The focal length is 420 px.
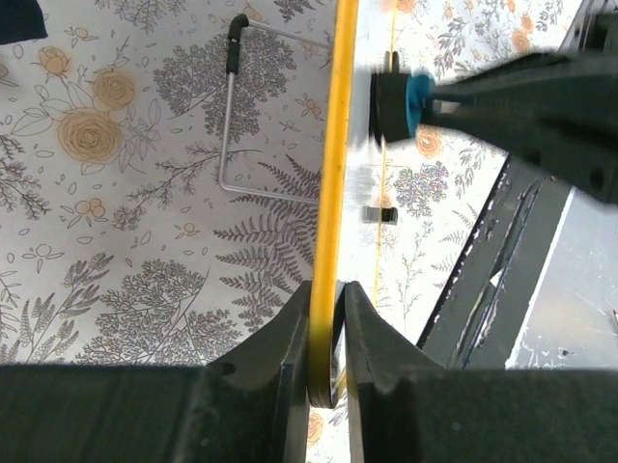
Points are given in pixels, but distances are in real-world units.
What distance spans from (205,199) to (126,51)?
0.124 metres

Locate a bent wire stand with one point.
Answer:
(226, 127)

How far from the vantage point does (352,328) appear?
0.099 meters

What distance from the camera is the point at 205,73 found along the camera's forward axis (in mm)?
347

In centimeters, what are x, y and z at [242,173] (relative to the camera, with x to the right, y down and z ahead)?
(-5.4, -4.8, 35.0)

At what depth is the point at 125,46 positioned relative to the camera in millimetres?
321

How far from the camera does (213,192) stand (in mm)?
336

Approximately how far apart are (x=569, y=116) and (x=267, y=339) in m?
0.148

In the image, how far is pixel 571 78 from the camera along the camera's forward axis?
0.506ft

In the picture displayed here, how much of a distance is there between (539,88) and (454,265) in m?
0.306

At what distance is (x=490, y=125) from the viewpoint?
0.624 ft

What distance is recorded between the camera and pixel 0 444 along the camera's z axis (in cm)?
3.2

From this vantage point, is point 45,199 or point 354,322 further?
point 45,199

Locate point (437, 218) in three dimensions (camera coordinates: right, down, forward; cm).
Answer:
(14.1, -1.4, 44.5)

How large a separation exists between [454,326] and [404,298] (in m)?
0.075

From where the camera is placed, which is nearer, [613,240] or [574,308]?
[574,308]

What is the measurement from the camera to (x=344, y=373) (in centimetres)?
12.6

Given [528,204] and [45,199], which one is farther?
[528,204]
